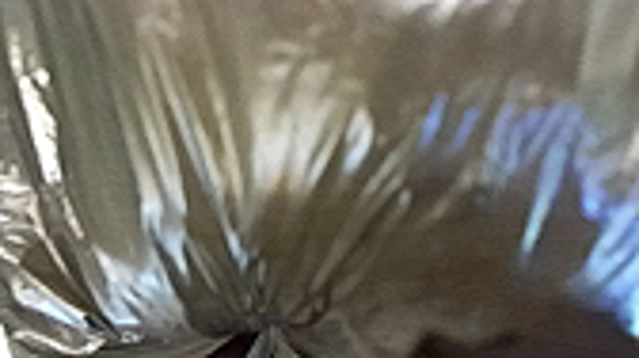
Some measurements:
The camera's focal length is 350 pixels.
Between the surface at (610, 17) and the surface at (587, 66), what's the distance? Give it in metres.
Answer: 0.016
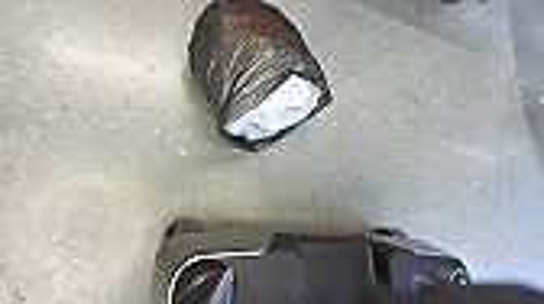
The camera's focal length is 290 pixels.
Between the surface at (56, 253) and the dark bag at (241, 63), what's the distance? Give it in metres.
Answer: 0.575
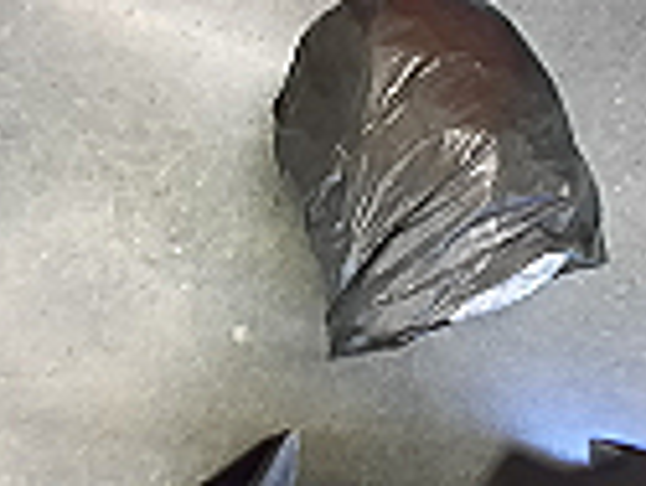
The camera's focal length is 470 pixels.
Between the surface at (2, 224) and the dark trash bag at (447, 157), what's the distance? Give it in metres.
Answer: 0.426
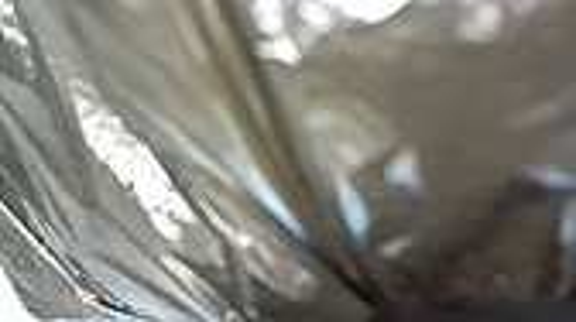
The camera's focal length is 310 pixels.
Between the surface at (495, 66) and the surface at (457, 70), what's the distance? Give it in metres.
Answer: 0.007
